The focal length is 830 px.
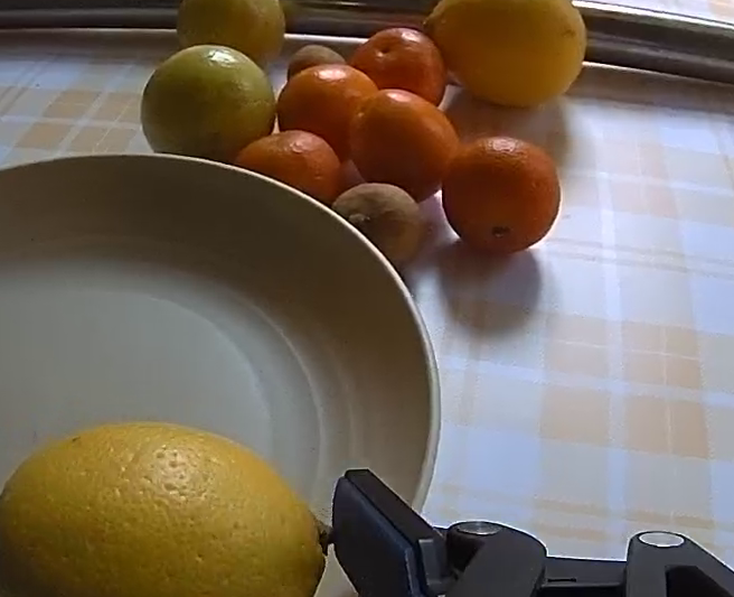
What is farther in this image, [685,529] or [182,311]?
[182,311]

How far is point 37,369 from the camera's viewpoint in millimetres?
227

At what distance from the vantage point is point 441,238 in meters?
0.280

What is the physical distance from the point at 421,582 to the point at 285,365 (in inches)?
5.42

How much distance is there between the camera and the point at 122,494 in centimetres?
11.2

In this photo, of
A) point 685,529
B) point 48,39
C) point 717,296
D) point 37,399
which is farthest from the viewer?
point 48,39

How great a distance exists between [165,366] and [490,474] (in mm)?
95

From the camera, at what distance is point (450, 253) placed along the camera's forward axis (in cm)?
27.4

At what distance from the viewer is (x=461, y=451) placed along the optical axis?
21.7cm

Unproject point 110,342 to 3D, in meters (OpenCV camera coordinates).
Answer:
(-0.075, 0.013, 0.236)

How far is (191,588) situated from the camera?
11.0 centimetres

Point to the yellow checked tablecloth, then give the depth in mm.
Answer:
(699, 294), 262 mm

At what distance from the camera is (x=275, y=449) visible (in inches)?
8.30

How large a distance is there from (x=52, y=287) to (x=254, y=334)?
0.069 m

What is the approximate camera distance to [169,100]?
0.285 m

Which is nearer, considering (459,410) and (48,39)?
(459,410)

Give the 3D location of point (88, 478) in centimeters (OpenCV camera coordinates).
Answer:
(-3.9, 2.6, 11.4)

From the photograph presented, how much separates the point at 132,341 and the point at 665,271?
17.4 cm

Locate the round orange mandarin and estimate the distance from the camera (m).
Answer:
(501, 195), 0.255 m
